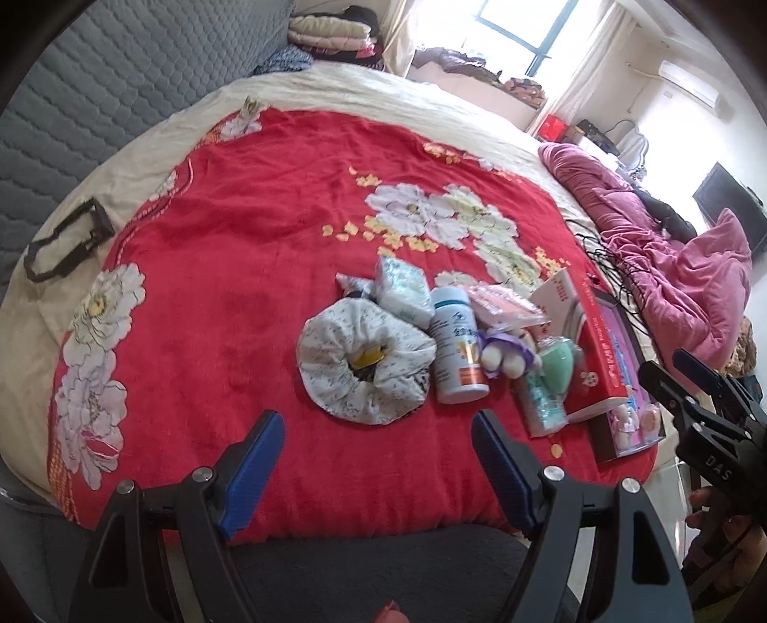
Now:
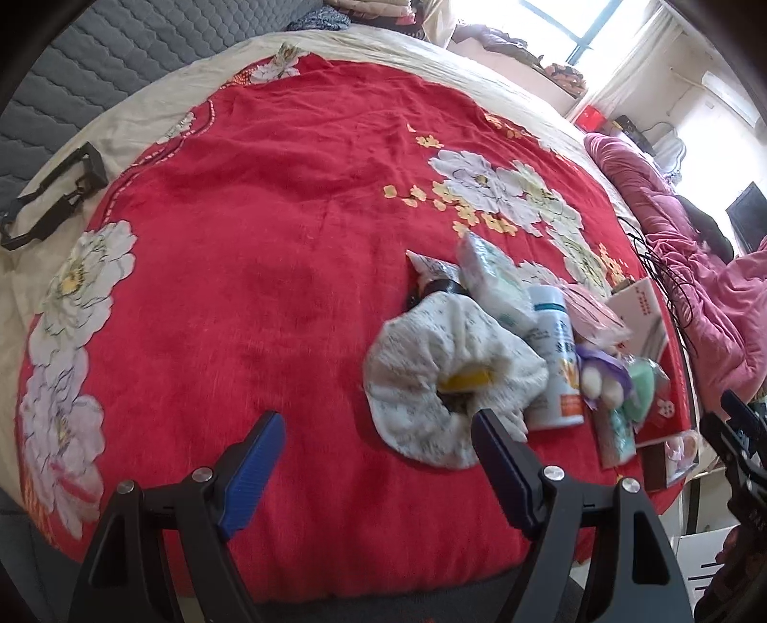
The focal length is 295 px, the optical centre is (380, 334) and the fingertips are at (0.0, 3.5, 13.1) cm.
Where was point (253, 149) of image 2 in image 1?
[224, 207]
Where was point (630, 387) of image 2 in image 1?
[532, 359]
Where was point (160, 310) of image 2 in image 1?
[165, 324]
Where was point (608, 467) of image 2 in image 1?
[537, 436]
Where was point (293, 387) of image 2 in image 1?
[254, 370]
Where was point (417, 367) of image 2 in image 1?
[327, 347]
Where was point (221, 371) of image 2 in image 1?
[207, 361]
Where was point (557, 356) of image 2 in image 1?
[455, 339]
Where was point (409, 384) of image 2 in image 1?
[327, 360]
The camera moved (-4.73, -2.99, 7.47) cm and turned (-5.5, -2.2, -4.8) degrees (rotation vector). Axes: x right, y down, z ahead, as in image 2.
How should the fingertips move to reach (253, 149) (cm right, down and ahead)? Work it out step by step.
Match in image 1: (224, 207)
Lens distortion: too large to triangulate
Estimated depth ~ 20.9 cm
Right of the camera ~ -11.5 cm
Down from the camera ~ -16.7 cm
Offset = (right, down, depth) - fingertips = (-11.5, -16.7, 20.9) - (0.0, 3.5, 13.1) = (-11.5, -20.2, 7.8) cm
Would closing now pinch that exact spot? no
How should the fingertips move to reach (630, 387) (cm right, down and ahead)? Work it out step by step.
Match in image 1: (532, 359)
Lens distortion: too large to triangulate
Estimated depth ~ 16.7 cm
Right of the camera ~ 19.6 cm
Down from the camera ~ 4.1 cm
Offset = (right, down, depth) - fingertips = (19.6, 4.1, 16.7) - (0.0, 3.5, 13.1) = (19.6, 0.6, 3.6) cm
Would closing now pinch that exact spot? no
